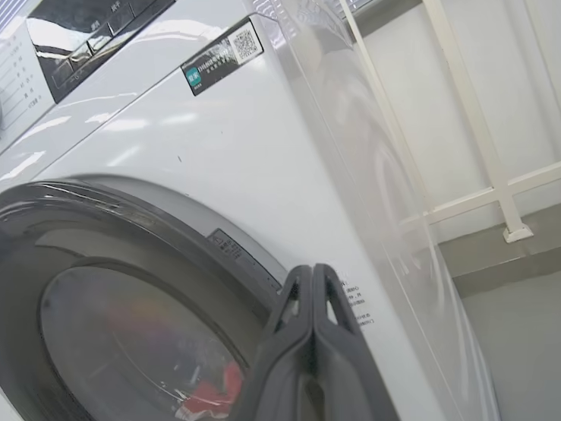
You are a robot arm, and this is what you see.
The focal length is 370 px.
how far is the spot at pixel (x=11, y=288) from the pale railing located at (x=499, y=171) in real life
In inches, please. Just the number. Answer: 41.4
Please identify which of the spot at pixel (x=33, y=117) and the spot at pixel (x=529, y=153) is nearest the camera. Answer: spot at pixel (x=33, y=117)
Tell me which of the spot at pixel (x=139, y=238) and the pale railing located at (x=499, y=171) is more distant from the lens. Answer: pale railing located at (x=499, y=171)
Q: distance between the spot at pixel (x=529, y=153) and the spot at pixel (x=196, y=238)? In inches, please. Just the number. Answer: 39.9
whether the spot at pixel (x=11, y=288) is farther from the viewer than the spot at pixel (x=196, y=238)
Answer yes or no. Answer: yes
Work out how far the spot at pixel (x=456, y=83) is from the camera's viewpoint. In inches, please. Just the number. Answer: 36.8
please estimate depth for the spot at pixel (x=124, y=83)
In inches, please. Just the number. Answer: 12.0
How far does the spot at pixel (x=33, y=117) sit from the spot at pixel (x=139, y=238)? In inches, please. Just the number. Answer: 6.5
